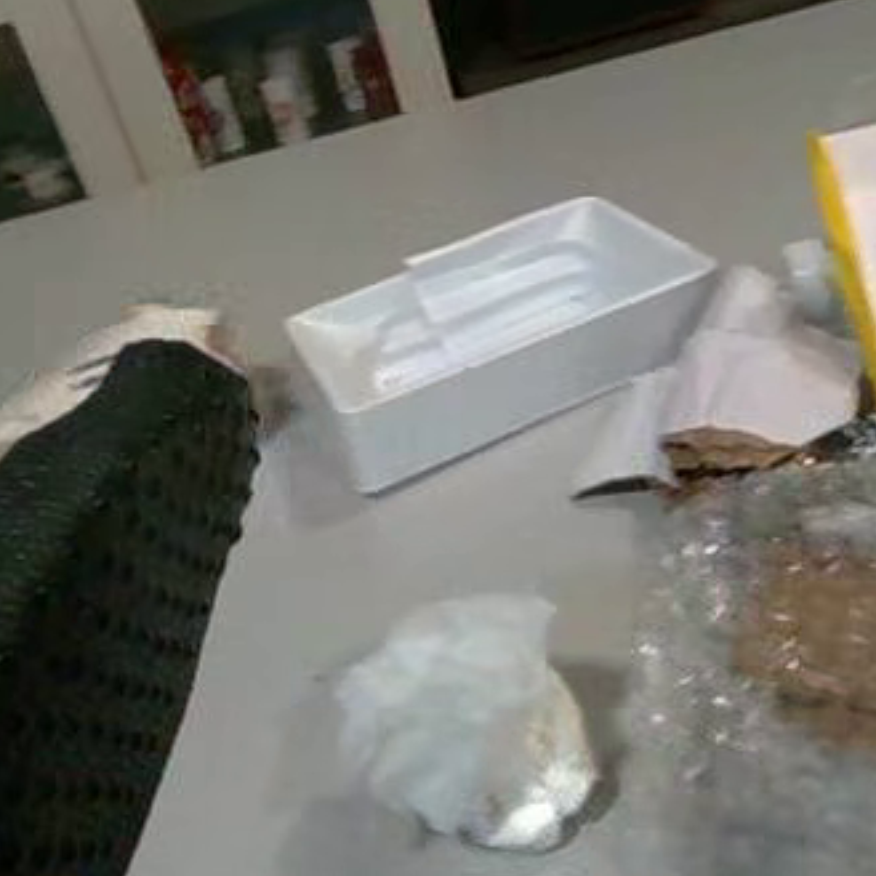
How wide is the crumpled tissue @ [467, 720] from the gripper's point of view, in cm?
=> 5.0 cm.
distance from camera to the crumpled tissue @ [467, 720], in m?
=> 0.219 m.
